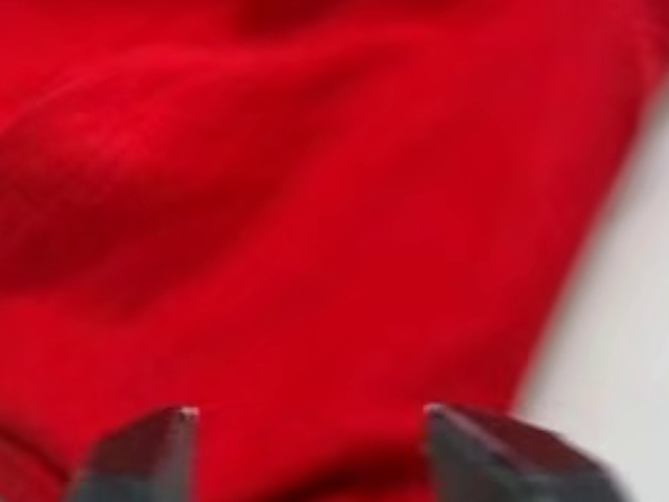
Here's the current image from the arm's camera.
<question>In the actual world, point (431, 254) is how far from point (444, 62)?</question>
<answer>36 mm</answer>
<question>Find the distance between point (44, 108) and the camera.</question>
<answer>154 mm</answer>
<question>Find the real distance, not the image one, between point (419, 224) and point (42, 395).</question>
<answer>58 mm</answer>
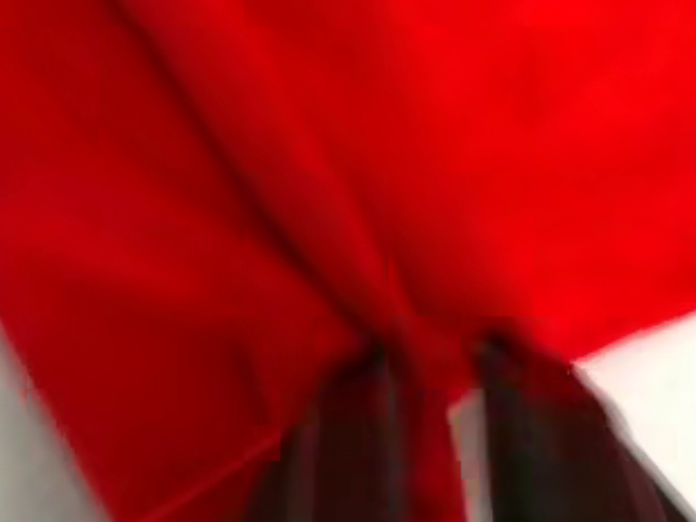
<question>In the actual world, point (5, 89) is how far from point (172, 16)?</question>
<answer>21 mm</answer>
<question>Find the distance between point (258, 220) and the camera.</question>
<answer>99 mm</answer>
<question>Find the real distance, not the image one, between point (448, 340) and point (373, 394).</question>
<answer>18 mm</answer>
